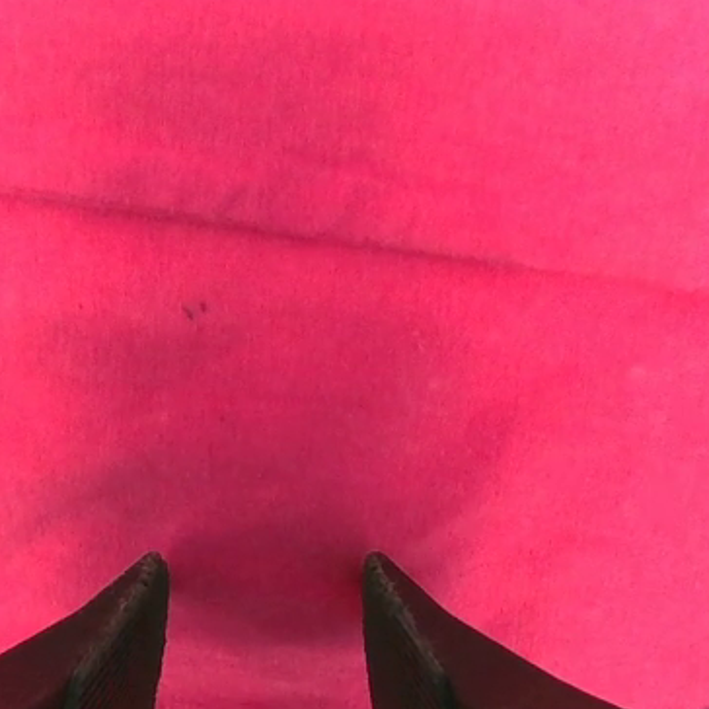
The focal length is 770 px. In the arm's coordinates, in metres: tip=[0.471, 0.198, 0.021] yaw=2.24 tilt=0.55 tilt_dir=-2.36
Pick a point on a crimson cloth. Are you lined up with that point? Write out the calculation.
Crimson cloth: at (495, 291)
Going straight down, the gripper lands at: (264, 557)
Error right in the image ≈ 0.040 m
Error up in the image ≈ 0.052 m
Image right, in the arm's axes = (cos(yaw), sin(yaw)) = (cos(2.24), sin(2.24)) = (-0.620, 0.784)
Image up, in the arm's axes = (-sin(yaw), cos(yaw)) = (-0.784, -0.620)
Move = error right × image right + error up × image up = 0.040 × (-0.620, 0.784) + 0.052 × (-0.784, -0.620) = (-0.066, -0.001) m
Target = tip + move = (0.471, 0.198) + (-0.066, -0.001) = (0.405, 0.197) m
Length of the move = √((-0.066)² + (-0.001)²) = 0.066 m
Lined up (within 0.02 m)? 0.066 ≥ 0.02, so no
